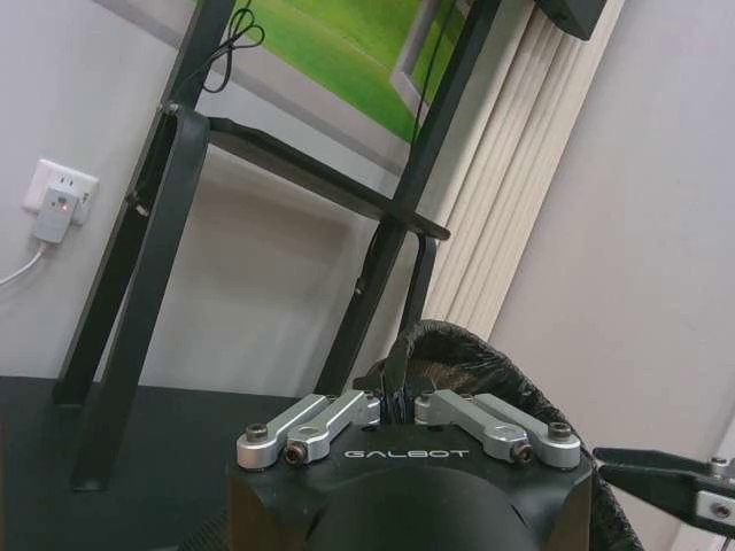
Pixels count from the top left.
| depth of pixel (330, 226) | 1.074 m. |
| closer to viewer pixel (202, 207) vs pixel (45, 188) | Pixel (45, 188). |
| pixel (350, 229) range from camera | 1.110 m. |
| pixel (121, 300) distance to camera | 0.717 m. |
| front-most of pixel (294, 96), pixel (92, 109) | Pixel (92, 109). |
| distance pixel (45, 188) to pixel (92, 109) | 0.149 m. |
